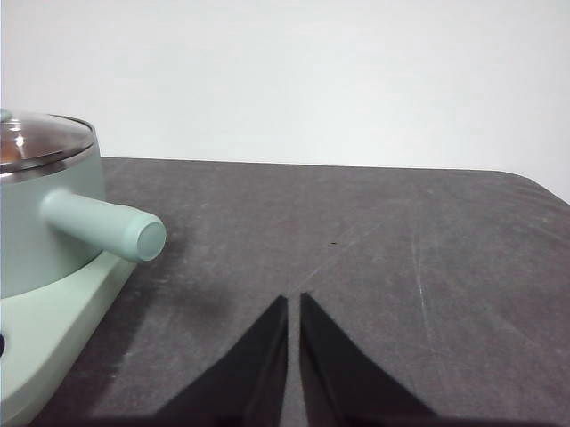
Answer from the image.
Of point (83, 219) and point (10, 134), point (83, 219) is lower.
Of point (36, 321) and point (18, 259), point (36, 321) is lower.
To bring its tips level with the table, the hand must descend 15.4 centimetres.
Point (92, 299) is 5.3 centimetres above the table.
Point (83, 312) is 5.2 centimetres above the table.
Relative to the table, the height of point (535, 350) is 0.0 centimetres.
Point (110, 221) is 11.8 centimetres above the table.
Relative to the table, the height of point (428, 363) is 0.0 centimetres.
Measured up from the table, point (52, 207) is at 11.4 centimetres.
